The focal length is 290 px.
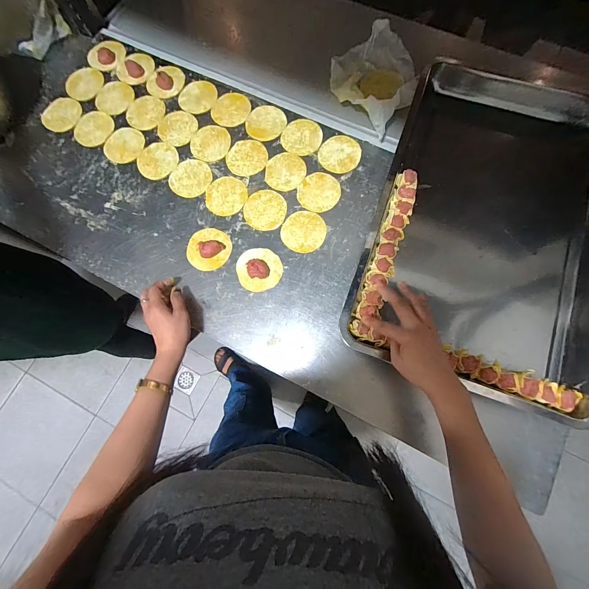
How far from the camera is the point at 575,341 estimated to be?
0.47 m

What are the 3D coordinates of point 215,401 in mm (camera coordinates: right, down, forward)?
(-343, 469, 1274)

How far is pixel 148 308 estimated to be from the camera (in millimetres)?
467

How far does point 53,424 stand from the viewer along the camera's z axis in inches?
52.49

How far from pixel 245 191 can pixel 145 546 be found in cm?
53.0

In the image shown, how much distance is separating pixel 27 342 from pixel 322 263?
76.9 centimetres

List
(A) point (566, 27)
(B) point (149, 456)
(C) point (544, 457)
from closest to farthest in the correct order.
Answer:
(B) point (149, 456) < (C) point (544, 457) < (A) point (566, 27)

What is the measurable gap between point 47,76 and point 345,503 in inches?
37.67

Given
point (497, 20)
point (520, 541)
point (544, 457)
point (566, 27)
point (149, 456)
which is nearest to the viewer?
point (520, 541)

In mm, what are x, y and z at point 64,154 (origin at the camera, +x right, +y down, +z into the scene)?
(-479, -293, 608)

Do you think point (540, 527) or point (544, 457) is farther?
point (540, 527)

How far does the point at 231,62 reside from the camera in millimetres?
703

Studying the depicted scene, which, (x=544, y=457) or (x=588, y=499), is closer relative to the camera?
(x=544, y=457)

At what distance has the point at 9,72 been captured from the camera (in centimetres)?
59.5

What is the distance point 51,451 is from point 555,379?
1844 millimetres

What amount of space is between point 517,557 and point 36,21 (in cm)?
117.3

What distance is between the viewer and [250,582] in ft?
0.54

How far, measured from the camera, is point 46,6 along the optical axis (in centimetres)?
60.8

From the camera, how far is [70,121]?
24.23 inches

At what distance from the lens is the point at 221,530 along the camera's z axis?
0.18m

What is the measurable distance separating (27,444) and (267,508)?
1720mm

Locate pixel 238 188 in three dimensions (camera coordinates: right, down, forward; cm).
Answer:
(-10.9, -20.9, 57.4)
